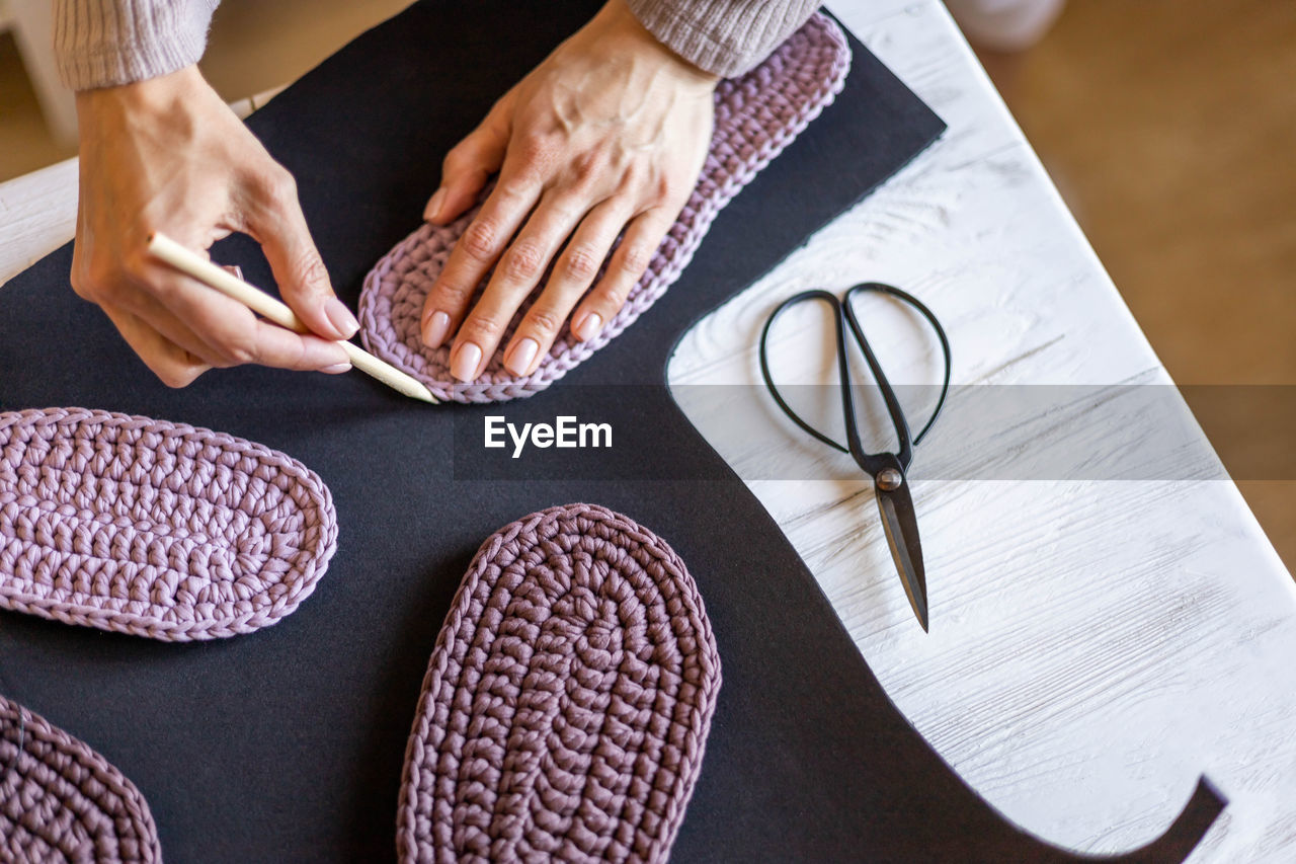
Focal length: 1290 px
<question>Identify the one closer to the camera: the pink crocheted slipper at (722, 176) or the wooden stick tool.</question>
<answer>The wooden stick tool</answer>
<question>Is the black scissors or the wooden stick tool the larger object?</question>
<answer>The black scissors</answer>
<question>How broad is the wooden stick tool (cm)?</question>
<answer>0.7 cm</answer>
